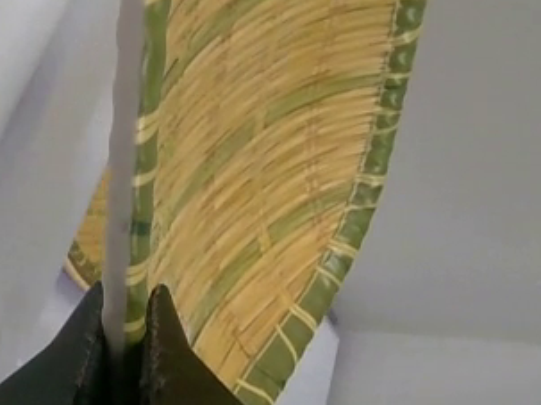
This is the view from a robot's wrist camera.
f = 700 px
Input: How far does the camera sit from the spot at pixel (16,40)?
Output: Around 488 millimeters
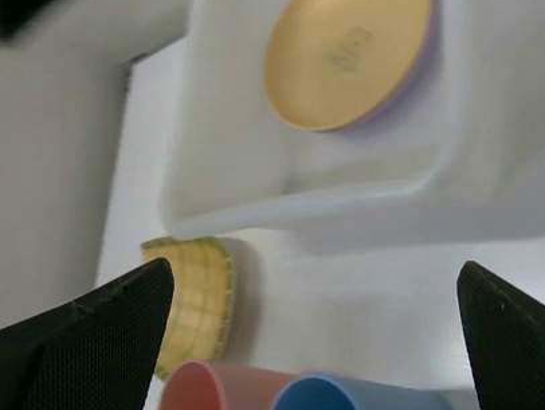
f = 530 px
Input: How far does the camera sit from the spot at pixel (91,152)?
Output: Around 938 millimeters
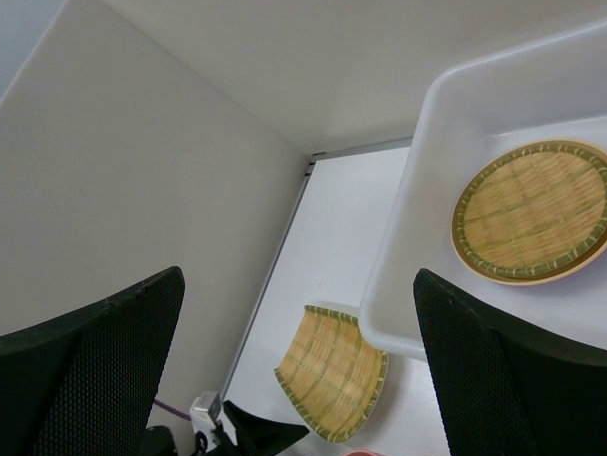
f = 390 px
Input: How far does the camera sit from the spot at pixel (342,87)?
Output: Around 675 millimeters
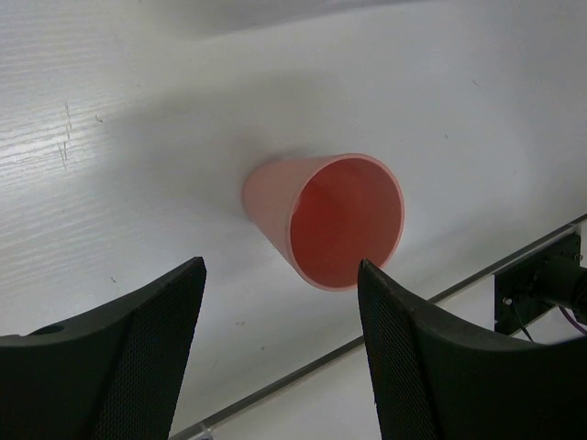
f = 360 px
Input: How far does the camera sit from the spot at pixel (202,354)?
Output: Around 337 millimeters
